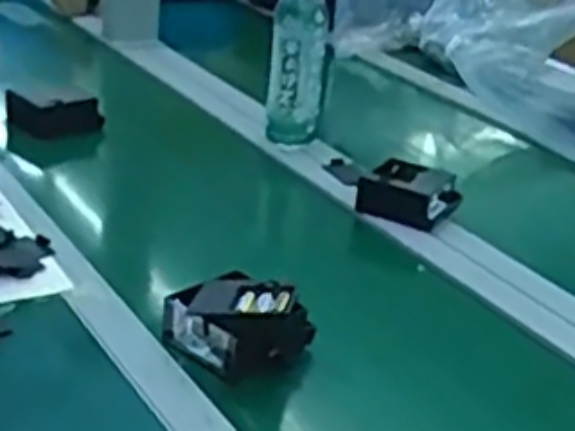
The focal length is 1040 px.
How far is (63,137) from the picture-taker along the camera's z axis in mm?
1333

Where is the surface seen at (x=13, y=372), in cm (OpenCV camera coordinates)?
(-20.0, 11.5, 76.8)

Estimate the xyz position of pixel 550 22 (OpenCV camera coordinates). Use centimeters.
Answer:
(46.7, -34.3, 182.6)

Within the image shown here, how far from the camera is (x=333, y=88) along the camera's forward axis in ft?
6.619

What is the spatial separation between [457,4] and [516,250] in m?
0.550

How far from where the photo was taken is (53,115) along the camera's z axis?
131.6cm

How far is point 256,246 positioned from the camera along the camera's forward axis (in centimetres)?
134.7

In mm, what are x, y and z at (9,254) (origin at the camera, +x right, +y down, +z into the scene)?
(-246, 34, 932)

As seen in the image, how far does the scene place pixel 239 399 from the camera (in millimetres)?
789

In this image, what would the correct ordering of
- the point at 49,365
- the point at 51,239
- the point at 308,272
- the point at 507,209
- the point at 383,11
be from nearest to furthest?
the point at 49,365, the point at 51,239, the point at 308,272, the point at 507,209, the point at 383,11

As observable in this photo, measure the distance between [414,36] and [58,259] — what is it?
1.075m

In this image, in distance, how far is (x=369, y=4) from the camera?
74.11 inches

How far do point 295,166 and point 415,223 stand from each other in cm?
25.4

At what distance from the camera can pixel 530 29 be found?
5.914ft

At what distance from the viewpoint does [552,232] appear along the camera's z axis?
147.7 centimetres

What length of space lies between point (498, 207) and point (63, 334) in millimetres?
826

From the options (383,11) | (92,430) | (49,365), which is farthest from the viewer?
(383,11)

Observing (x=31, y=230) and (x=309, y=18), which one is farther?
(x=309, y=18)

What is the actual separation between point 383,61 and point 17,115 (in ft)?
2.482

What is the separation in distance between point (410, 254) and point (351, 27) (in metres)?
0.880

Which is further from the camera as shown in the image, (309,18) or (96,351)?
(309,18)

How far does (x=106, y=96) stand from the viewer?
79.10 inches

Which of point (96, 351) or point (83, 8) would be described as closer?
point (96, 351)
